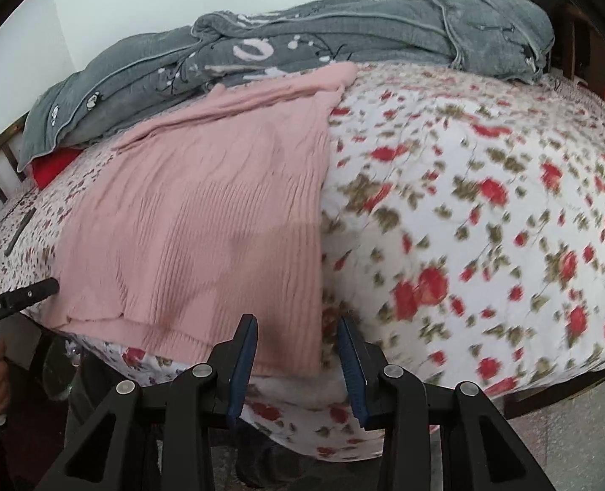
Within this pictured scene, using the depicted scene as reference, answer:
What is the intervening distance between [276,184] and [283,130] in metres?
0.077

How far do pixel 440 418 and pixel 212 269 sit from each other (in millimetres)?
141

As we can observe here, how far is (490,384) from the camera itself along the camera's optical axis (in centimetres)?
9.0

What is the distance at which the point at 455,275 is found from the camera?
12.1 centimetres

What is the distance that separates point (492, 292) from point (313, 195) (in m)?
0.118

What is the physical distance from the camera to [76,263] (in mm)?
195

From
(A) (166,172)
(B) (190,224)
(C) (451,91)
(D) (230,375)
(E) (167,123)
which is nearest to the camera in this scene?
(D) (230,375)

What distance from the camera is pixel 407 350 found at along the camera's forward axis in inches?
4.38

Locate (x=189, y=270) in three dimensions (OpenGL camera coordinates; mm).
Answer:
(-72, -16, -155)

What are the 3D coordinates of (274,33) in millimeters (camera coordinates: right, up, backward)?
(-62, 496, -453)

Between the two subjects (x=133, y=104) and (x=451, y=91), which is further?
(x=133, y=104)

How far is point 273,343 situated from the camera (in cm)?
11.7

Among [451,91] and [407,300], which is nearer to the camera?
[407,300]

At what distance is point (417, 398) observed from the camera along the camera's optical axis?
6.1 cm

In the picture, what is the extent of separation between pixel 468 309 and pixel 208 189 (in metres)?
0.182

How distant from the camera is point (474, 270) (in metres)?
0.119

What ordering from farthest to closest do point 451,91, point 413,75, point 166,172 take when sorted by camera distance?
point 413,75, point 451,91, point 166,172

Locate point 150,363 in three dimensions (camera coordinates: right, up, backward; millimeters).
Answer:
(-96, -74, -133)

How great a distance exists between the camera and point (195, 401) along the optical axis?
5.8cm

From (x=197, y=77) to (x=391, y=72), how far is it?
0.460m

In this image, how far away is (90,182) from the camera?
12.34 inches

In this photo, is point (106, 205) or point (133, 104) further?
point (133, 104)

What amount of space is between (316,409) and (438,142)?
17.8cm
